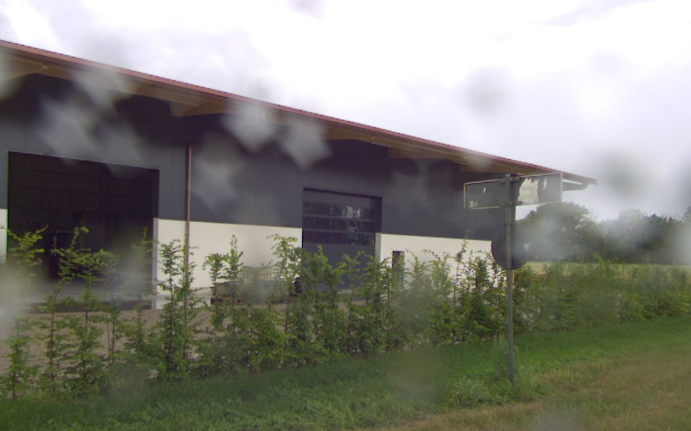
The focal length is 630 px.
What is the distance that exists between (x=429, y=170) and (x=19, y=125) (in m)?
23.9

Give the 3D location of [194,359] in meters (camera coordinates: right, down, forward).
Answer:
(-1.94, 1.78, 7.89)

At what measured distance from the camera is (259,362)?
27.7 ft

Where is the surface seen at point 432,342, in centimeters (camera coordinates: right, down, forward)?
(154, 221, 1141)

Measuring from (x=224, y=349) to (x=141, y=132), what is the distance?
1883 cm

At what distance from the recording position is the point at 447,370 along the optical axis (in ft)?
31.4

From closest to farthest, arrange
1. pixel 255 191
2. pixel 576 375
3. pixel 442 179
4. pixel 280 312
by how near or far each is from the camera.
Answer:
pixel 280 312, pixel 576 375, pixel 255 191, pixel 442 179

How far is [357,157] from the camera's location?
3414cm

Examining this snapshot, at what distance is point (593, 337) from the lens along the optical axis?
14421mm

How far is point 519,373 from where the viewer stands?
28.3ft

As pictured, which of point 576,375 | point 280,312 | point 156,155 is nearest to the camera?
point 280,312

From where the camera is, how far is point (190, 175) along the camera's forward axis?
26.6m

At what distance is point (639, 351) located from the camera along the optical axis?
1291 centimetres

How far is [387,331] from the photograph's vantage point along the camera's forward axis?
10.2 m

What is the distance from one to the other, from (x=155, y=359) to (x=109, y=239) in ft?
127

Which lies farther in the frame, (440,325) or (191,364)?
(440,325)

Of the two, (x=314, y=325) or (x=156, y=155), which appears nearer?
(x=314, y=325)

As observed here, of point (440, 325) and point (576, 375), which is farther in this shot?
point (440, 325)

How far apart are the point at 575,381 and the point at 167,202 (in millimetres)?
19990

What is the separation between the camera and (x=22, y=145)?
21649 millimetres

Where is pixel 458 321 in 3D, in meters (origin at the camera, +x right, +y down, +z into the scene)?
(2.07, 1.88, 11.80)

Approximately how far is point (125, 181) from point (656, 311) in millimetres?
39002

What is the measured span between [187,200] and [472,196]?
1934 centimetres
